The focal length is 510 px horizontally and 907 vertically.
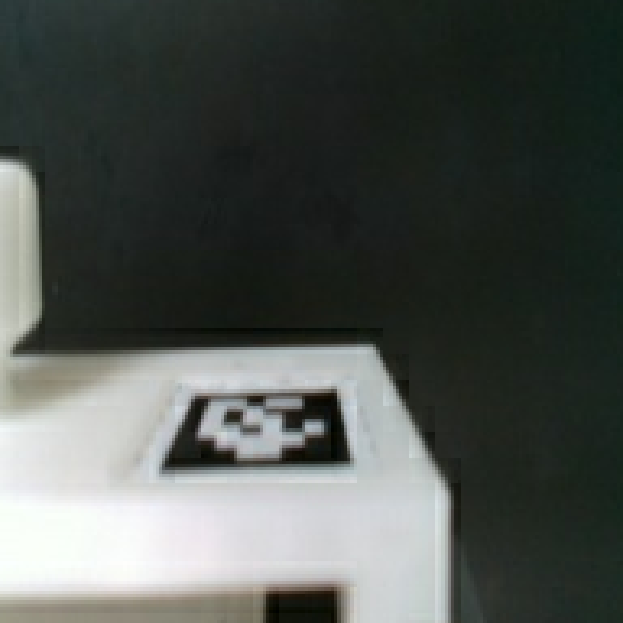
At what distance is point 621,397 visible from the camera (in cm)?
14.9

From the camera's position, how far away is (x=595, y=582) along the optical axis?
0.154 meters

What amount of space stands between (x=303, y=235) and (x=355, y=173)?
0.055 feet

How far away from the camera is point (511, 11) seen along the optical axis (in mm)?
136

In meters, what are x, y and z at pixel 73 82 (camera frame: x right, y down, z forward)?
(-0.061, -0.033, 0.130)

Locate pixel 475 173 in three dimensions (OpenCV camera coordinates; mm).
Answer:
(45, -21, 140)

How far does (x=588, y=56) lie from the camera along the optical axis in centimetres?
13.8

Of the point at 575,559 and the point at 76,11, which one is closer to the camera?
the point at 76,11

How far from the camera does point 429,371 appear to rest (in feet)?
0.473

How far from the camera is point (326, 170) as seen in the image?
137 millimetres

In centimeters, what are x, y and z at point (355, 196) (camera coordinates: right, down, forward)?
(1.2, -1.8, 13.8)

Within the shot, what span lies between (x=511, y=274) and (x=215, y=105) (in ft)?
0.278

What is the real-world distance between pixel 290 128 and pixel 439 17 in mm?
43

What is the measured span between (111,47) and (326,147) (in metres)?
0.057

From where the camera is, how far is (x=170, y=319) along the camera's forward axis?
0.452ft

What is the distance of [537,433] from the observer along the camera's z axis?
14.8cm

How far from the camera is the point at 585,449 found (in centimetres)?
14.9

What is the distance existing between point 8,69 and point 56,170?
0.018 metres

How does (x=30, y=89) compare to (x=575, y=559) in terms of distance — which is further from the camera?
(x=575, y=559)

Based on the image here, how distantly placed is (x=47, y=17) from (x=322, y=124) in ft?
0.233
